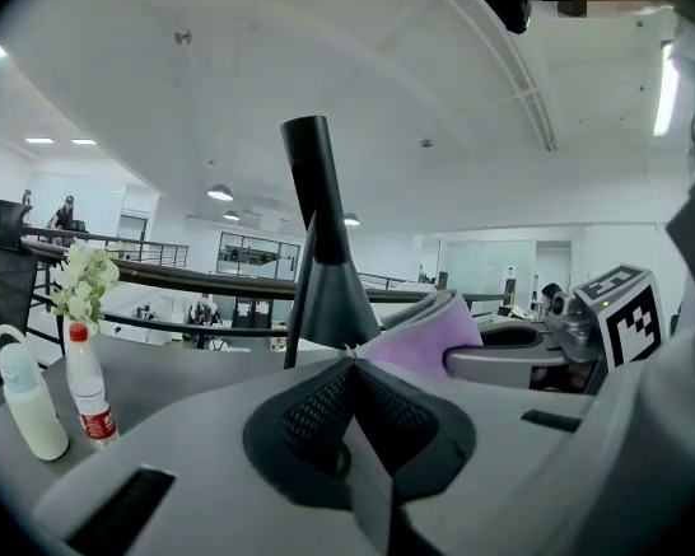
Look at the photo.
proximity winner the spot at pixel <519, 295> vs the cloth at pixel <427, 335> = cloth at pixel <427, 335>
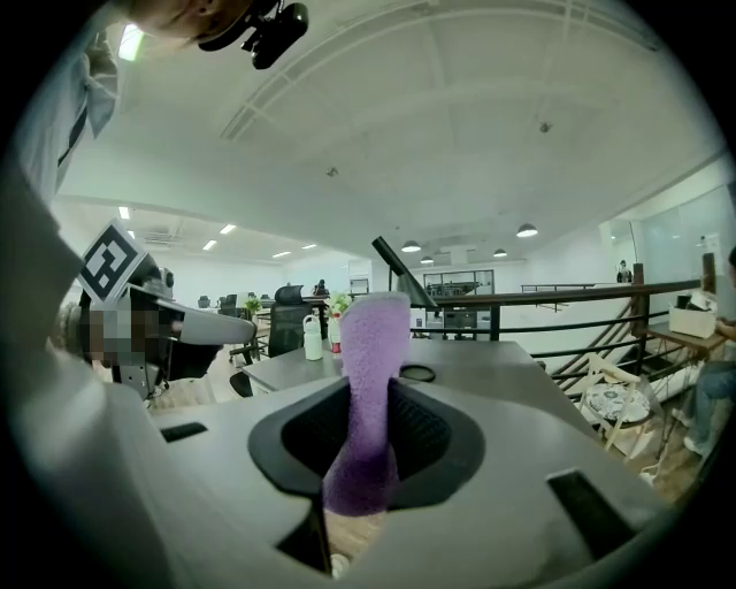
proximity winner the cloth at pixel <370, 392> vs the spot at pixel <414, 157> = cloth at pixel <370, 392>
